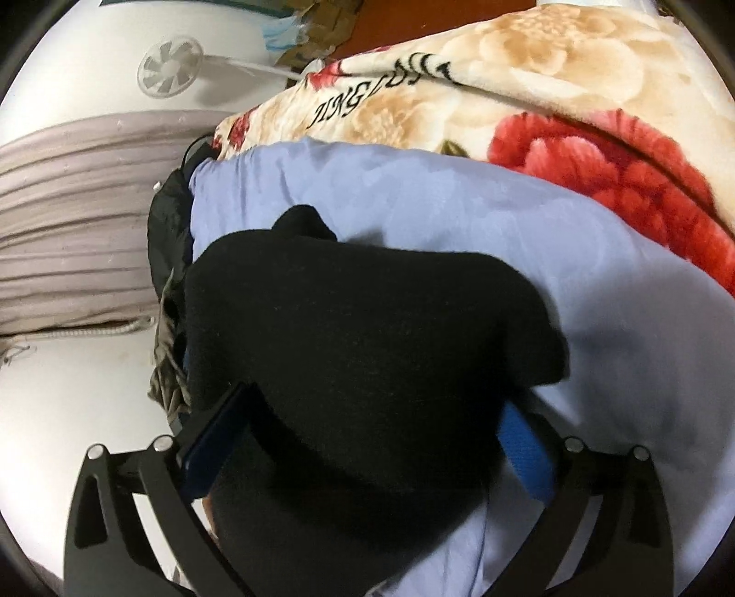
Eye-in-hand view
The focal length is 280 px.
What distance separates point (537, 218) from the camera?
8.6 cm
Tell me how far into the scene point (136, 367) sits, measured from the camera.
108.3 cm
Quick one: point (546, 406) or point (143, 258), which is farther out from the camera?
point (143, 258)
